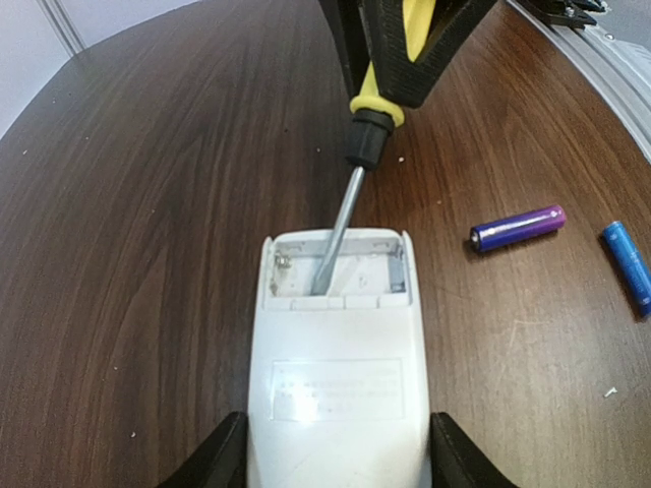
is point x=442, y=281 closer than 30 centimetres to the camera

yes

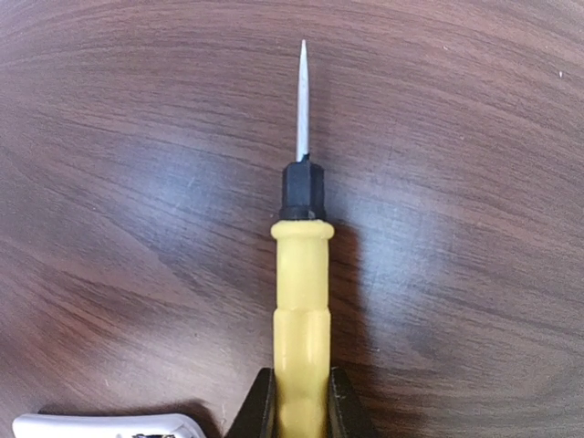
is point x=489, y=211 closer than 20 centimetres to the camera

yes

